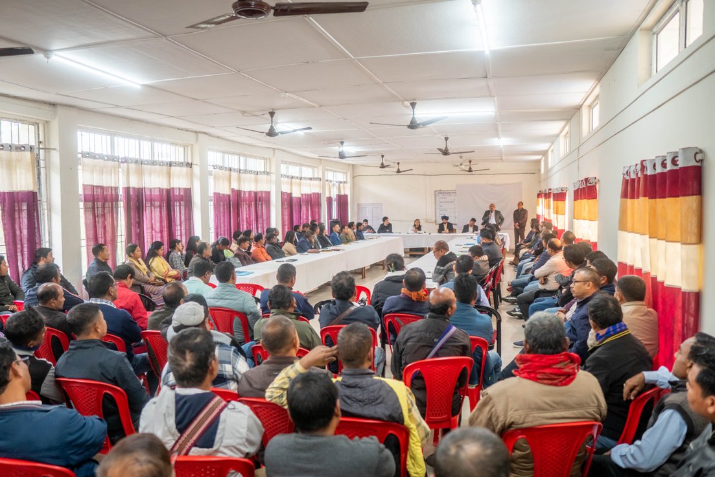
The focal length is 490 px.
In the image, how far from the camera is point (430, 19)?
3.59 meters

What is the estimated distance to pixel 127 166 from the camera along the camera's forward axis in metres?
7.74

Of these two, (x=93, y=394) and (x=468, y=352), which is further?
(x=468, y=352)

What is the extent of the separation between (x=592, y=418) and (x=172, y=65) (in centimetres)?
442

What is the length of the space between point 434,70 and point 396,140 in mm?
5571

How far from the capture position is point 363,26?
3.68 m

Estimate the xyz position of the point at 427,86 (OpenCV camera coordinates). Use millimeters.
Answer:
(813, -1768, 5735)

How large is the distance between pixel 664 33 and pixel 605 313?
253 centimetres

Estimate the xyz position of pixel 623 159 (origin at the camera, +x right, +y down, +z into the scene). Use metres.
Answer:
(2.48, -0.73, 4.62)

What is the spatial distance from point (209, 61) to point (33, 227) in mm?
3501

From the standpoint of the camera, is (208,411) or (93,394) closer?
(208,411)

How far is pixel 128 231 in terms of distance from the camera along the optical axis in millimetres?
7702

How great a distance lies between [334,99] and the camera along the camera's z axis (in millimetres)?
6361

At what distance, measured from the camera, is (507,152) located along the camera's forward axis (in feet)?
43.8

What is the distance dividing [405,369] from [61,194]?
19.1 ft

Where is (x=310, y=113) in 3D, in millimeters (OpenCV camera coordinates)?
(-711, -1870, 7360)

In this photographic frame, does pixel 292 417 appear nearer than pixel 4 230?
Yes

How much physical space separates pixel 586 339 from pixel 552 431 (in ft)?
5.21

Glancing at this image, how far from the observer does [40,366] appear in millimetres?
2355

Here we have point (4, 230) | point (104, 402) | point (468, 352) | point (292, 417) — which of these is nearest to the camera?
point (292, 417)

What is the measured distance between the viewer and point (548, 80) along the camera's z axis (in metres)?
5.64

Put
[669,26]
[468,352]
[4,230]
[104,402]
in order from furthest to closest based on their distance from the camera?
[4,230], [669,26], [468,352], [104,402]

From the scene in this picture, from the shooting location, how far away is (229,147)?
10473mm
